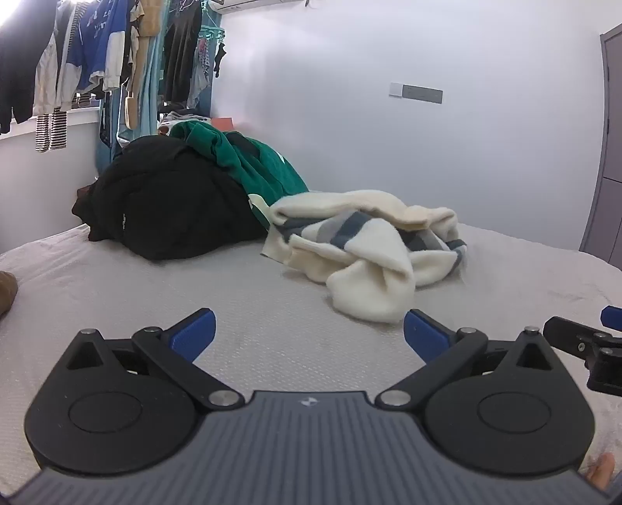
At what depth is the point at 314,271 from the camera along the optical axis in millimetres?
484

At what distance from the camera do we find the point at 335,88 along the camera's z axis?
1.634m

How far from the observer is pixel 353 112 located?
164.6 centimetres

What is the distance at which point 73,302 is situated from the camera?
34.6 centimetres

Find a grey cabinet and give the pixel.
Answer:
(607,155)

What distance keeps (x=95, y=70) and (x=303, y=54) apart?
129.5cm

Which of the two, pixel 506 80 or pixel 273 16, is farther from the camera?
pixel 273 16

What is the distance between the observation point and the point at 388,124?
1596mm

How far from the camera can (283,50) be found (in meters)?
1.652

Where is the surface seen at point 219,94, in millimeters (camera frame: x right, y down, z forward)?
(-701, -1159, 1925)

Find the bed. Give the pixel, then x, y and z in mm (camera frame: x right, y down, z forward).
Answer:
[156,295], at (-241, 73, 404)

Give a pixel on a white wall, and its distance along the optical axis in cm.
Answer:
(428, 148), 155.7 cm

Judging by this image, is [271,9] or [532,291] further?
[271,9]

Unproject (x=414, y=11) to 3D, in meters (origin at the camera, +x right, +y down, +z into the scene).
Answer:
(0.629, -1.458, 1.271)

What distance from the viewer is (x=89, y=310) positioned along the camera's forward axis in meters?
0.340

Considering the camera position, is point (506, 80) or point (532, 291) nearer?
point (532, 291)

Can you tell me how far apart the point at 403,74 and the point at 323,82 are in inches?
19.92

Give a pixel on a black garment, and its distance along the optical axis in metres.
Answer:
(171, 206), 0.490 metres

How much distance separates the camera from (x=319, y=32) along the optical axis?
1529mm

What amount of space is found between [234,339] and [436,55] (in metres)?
1.806

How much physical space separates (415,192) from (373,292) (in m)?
1.417

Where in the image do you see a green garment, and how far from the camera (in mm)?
(249,159), 586 mm
